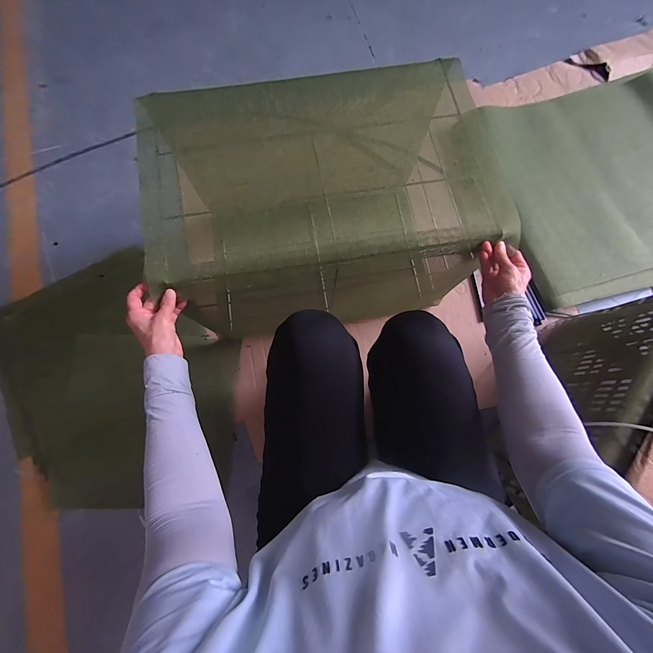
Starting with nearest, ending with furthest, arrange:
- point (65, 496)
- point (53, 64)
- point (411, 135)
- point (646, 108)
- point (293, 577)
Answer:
1. point (293, 577)
2. point (411, 135)
3. point (65, 496)
4. point (646, 108)
5. point (53, 64)

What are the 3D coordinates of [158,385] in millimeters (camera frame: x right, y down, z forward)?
(-234, 83, 425)

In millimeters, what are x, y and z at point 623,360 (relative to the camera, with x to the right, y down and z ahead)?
(703, 81, 722)

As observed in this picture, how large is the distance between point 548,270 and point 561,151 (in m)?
0.445

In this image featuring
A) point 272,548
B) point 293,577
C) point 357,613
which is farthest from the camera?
point 272,548

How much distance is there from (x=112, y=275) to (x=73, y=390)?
1.086 ft

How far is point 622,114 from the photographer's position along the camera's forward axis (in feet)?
3.247

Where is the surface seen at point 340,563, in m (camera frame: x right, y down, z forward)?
(0.012, 0.200, 0.257)

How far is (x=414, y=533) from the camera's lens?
0.913ft

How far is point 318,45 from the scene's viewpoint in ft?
3.562

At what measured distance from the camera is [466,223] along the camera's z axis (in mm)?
504

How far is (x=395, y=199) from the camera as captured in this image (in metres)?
0.515

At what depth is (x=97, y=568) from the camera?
72.4 centimetres

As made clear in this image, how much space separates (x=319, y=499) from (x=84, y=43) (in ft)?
5.565

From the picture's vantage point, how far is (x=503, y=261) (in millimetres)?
518

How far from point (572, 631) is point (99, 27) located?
1.899m

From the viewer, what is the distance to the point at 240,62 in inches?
43.60

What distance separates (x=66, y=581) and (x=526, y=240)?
1.479 meters

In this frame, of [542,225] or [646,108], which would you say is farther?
[646,108]

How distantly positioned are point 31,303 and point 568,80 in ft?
6.208

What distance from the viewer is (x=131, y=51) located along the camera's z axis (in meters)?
1.123

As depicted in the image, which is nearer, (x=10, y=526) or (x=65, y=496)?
(x=65, y=496)

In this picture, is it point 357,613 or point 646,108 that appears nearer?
point 357,613
